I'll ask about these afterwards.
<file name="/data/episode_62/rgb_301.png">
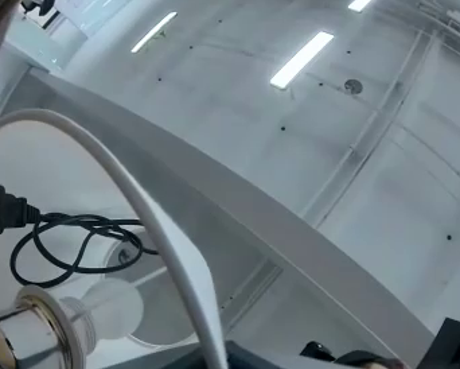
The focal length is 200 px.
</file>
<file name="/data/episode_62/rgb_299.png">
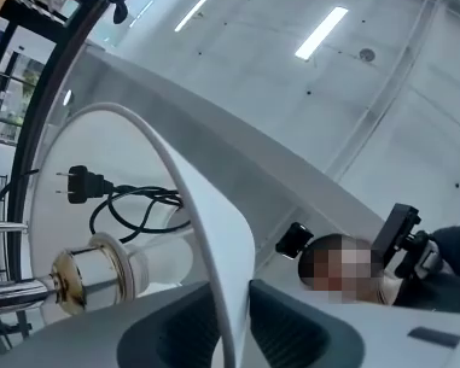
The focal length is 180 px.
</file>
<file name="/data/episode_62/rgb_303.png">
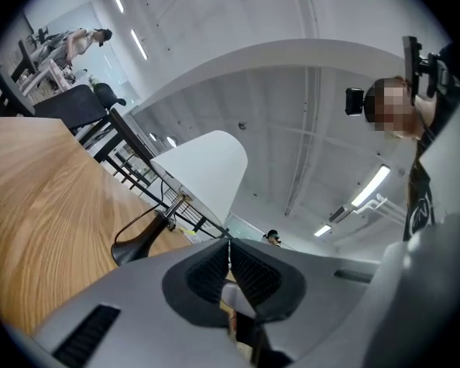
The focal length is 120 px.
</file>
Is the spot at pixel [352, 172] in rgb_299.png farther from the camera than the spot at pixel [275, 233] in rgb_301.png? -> yes
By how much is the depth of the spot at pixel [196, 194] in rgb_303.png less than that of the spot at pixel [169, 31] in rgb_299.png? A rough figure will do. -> 3.7 m
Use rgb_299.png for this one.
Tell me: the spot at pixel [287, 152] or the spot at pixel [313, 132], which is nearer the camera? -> the spot at pixel [287, 152]
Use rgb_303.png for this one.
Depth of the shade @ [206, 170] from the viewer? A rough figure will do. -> 0.2 m
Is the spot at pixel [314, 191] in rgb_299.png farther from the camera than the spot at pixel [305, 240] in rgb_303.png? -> no
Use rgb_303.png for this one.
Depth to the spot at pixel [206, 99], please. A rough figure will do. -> 3.0 m
